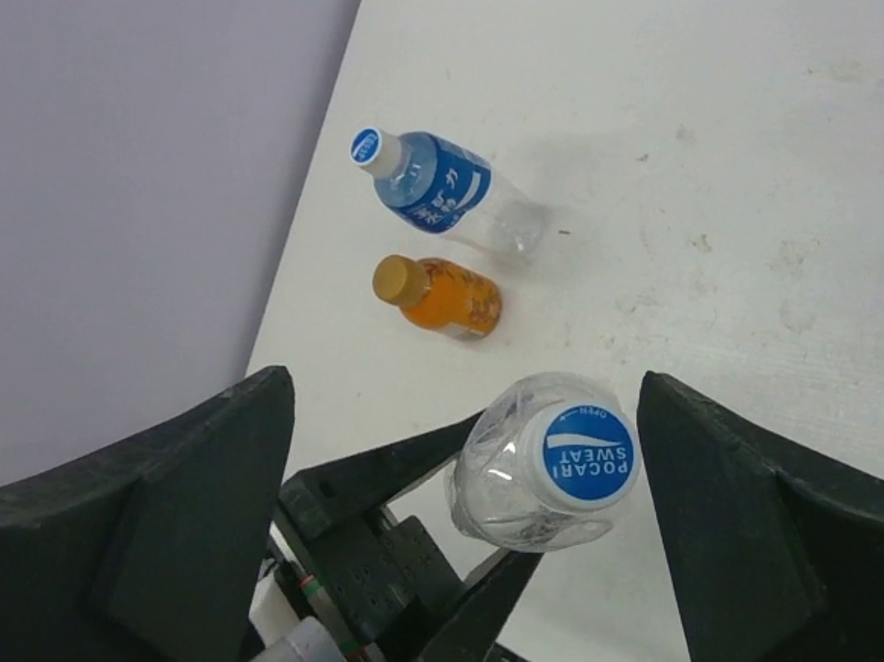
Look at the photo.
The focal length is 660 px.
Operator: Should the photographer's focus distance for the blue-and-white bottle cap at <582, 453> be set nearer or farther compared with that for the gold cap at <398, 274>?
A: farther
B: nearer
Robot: B
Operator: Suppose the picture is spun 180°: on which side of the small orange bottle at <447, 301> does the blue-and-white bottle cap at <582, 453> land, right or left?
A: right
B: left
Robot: B
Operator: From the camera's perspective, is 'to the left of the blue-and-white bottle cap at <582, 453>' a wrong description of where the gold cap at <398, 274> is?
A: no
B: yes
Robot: A
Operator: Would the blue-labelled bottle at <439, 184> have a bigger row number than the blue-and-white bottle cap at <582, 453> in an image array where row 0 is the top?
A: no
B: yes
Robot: A
